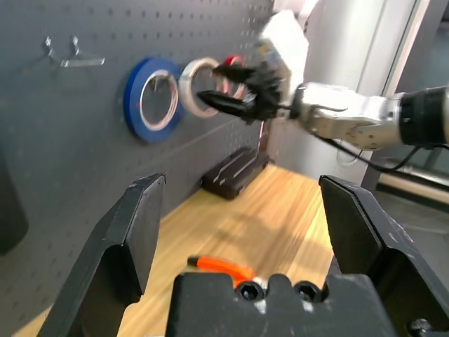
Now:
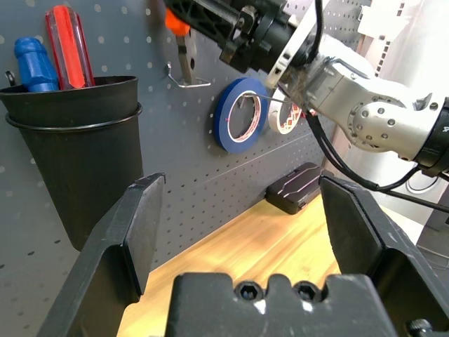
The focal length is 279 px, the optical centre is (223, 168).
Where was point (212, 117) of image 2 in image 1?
[121, 103]
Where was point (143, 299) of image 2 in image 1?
hidden
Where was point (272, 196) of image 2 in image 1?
[209, 185]
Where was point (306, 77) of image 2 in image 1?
moved
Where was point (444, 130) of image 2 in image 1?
moved
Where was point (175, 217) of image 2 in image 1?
[95, 220]
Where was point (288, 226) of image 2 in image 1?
[227, 212]
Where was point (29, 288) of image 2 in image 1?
out of view
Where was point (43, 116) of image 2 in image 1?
out of view
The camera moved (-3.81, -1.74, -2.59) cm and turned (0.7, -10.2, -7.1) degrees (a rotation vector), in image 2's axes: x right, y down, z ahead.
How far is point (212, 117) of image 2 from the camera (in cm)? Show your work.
Same point in image 1: (121, 103)
Lens distortion: small
Without the rotation = (121, 103) rotated by (-0.7, 10.2, 7.1) degrees = (183, 101)
Parallax in x = 183 - 212 = -29 px
Pixels from centre = 183 - 223 = -40 px
Depth = (focal length * move right - pixels from centre * move ahead) / parallax = (279 * (-3.81) - (-40) * (-2.59)) / (-29) = (-1062.99 - 103.6) / (-29) = -1166.59 / (-29) = 40.2 cm
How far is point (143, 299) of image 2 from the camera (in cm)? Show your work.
Same point in image 1: hidden, so can't triangulate
Estimated depth ~ 38.7 cm
